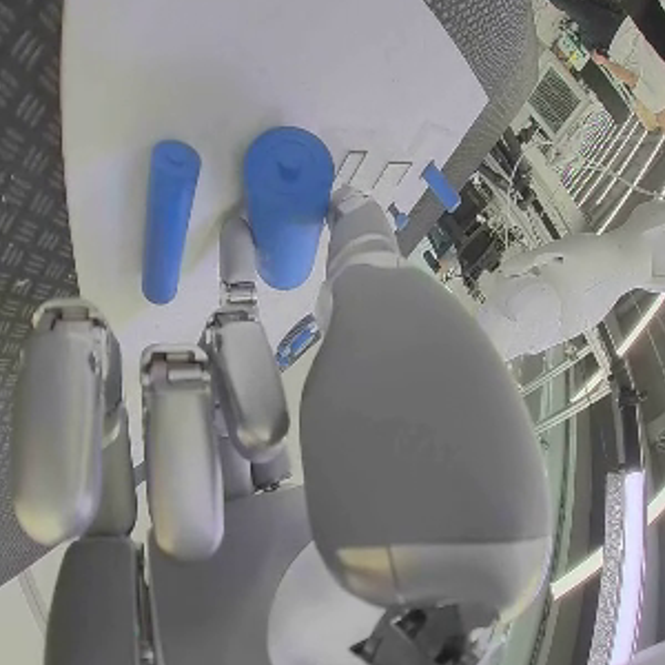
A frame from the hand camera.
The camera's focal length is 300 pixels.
### how long is the thinner blue rod seen at (171, 218) actually, not in the image
I need it in cm. Round it.
5

### So how far away from us is the thinner blue rod seen at (171, 218) in this picture, in cm? Round it.
8

